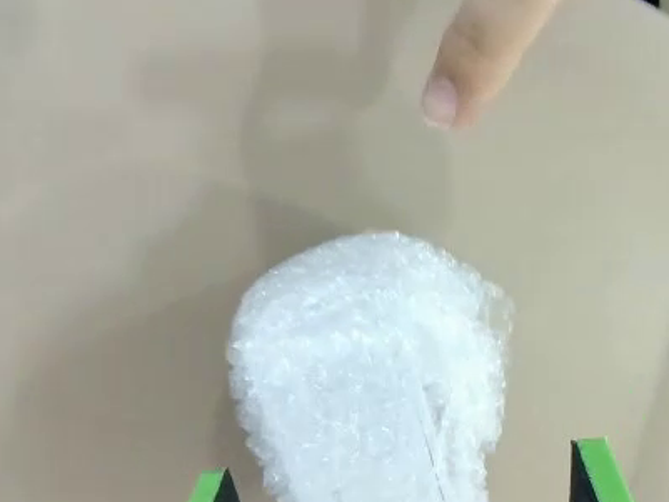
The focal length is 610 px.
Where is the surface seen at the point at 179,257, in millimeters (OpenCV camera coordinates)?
(-60, 2, 228)

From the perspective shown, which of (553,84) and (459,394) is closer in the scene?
(459,394)

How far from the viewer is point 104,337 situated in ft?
0.73

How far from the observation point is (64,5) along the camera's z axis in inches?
8.09

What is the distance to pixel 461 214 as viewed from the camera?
255 millimetres

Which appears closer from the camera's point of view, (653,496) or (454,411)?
(454,411)

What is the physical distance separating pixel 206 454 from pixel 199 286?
0.232 ft

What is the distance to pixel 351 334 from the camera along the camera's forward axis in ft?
0.54

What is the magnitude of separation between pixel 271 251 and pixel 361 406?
89 mm

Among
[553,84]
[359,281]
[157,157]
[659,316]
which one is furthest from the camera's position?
[659,316]

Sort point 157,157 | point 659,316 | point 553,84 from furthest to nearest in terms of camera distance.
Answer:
point 659,316
point 553,84
point 157,157

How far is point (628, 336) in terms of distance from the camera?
28.6 cm

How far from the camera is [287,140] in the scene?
233 millimetres

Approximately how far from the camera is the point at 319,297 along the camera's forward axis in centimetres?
16.4

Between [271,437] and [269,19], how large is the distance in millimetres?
155

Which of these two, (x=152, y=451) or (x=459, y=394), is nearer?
(x=459, y=394)

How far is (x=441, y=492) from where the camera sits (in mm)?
173

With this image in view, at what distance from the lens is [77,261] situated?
21.8 centimetres

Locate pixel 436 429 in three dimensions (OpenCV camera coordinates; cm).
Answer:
(2.9, 5.2, 17.0)

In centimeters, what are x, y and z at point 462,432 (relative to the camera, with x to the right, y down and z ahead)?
(3.8, 5.4, 17.2)

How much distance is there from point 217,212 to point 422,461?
0.12 metres

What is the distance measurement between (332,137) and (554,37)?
11.7 centimetres

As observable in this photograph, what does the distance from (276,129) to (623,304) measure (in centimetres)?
19.1
